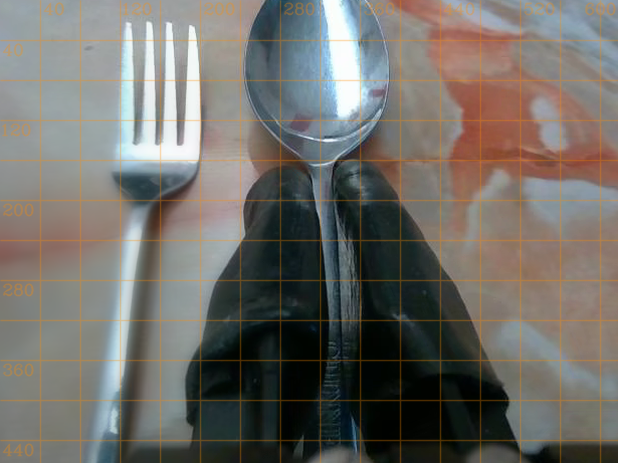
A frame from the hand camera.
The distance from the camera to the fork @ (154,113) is 12 centimetres.
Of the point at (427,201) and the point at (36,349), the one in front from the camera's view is the point at (36,349).
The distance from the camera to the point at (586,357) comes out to 10 centimetres.
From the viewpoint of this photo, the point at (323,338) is 7 centimetres away.
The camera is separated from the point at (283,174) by 11 centimetres.
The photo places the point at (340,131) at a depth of 12 centimetres.
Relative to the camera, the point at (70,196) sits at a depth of 10 centimetres.
